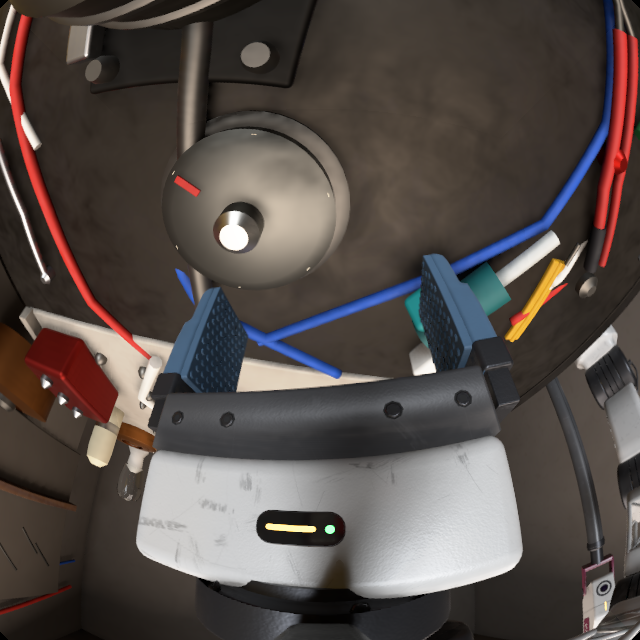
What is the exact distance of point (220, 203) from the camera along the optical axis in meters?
0.22

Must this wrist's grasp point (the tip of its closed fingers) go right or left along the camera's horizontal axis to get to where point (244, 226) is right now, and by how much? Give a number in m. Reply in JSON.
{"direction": "left", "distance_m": 0.066}

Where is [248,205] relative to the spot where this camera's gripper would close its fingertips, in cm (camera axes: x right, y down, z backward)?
(-6.6, -9.3, -9.0)

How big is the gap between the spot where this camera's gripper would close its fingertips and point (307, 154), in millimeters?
145

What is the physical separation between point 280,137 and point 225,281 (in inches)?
6.69

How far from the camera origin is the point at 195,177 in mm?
202

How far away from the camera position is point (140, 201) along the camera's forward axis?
24.8 centimetres

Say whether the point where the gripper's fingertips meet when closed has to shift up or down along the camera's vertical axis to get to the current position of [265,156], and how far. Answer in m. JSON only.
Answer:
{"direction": "up", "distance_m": 0.126}

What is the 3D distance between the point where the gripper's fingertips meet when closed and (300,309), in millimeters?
248

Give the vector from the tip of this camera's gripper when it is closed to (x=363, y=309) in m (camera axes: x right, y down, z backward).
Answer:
(0.057, -0.004, -0.229)

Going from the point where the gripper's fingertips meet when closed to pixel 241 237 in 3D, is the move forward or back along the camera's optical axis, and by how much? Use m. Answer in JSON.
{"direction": "forward", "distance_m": 0.087}

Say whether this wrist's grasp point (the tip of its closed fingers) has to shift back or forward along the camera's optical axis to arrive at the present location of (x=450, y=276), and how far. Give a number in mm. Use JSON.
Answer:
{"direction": "back", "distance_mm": 34}

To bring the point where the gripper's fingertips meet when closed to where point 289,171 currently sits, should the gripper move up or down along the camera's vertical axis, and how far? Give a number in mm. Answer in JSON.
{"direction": "up", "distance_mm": 116}

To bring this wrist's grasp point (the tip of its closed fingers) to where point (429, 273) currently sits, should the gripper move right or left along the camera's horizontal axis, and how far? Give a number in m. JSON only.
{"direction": "right", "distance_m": 0.043}

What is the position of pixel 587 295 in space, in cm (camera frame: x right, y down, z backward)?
(46.9, -4.3, -30.4)

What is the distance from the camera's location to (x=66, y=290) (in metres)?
0.34

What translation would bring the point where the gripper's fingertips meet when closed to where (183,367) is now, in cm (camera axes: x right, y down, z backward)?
(-5.4, 2.8, 3.9)

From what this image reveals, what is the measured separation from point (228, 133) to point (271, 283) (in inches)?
6.54

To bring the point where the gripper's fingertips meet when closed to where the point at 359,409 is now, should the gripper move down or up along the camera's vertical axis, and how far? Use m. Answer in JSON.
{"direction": "down", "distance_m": 0.031}

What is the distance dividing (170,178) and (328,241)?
169 millimetres
